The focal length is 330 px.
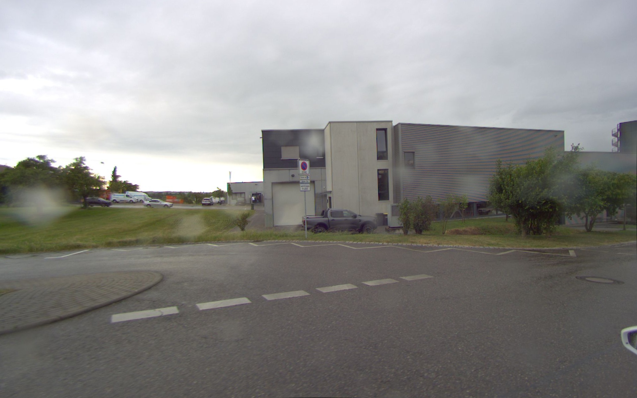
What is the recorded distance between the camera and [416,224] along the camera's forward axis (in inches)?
583

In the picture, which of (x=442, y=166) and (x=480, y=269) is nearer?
(x=480, y=269)

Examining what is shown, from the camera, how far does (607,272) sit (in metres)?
7.23

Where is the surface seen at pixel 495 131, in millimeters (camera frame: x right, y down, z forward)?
(16807, -6482, 31502)

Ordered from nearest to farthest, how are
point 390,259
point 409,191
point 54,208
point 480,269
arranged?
1. point 480,269
2. point 390,259
3. point 409,191
4. point 54,208

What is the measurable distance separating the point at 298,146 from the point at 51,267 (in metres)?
23.1

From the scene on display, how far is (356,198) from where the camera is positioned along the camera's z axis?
28330mm

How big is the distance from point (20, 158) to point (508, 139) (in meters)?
54.2

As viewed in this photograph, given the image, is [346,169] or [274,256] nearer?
[274,256]

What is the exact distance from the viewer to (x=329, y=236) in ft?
45.3

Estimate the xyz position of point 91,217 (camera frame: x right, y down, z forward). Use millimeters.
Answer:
(-26543, 1772, 37830)

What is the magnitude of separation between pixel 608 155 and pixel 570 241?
116 feet

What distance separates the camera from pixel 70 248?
14325 mm

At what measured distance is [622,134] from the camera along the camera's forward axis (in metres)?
79.5

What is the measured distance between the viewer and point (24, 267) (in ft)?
32.0

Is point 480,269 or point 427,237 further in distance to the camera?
point 427,237

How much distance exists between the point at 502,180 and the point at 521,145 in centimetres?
2277

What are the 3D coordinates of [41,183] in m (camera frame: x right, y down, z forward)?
(-31.47, -1.93, 36.80)

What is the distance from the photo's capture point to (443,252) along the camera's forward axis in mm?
9646

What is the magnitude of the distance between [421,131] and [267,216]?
51.0 ft

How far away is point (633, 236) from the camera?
15052mm

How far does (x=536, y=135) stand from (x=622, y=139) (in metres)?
69.7

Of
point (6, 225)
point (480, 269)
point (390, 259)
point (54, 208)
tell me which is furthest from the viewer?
point (54, 208)
